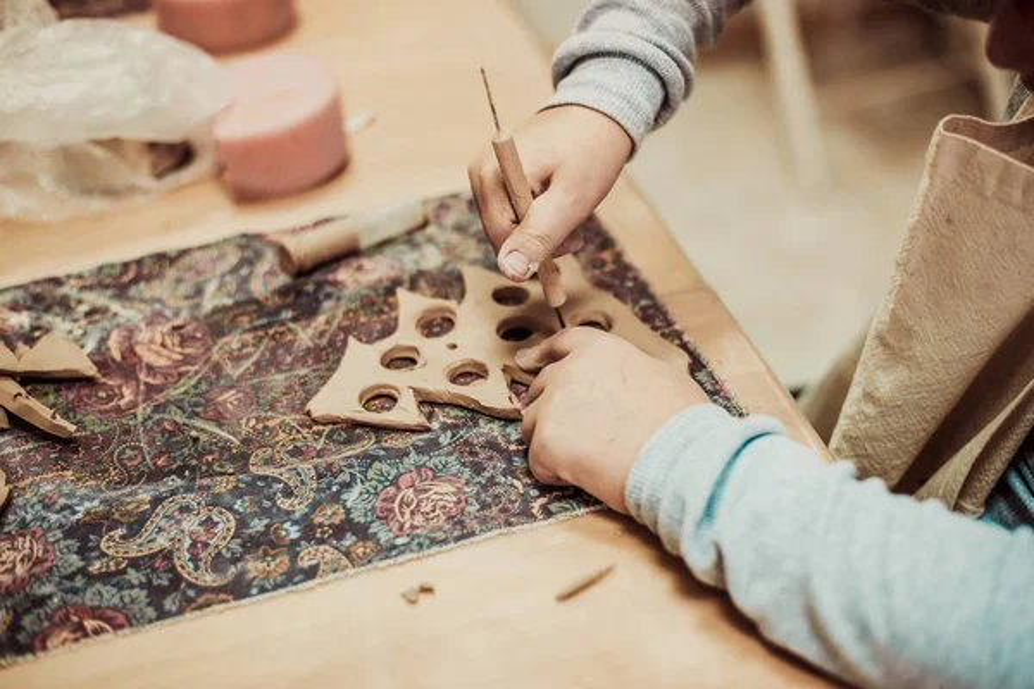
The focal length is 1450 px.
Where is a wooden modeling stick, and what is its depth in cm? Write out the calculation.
Position in the image: (523, 202)
Endpoints: (481, 71), (564, 326)
Size in the image = √((564 - 481)² + (326 - 71)²) = 268 px
Physical size ≈ 11.8 cm
Depth = focal length × physical size / size in the image = 1450 × 11.8 / 268 = 63.8 cm
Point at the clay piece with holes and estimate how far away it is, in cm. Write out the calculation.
Position in the image: (466, 352)
Endpoints: (314, 397), (624, 307)
Size in the image = √((624 - 314)² + (397 - 307)²) = 323 px
Physical size ≈ 15.0 cm
Depth = focal length × physical size / size in the image = 1450 × 15.0 / 323 = 67.3 cm
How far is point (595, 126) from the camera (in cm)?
68.3
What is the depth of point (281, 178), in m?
0.79
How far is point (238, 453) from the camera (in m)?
0.63
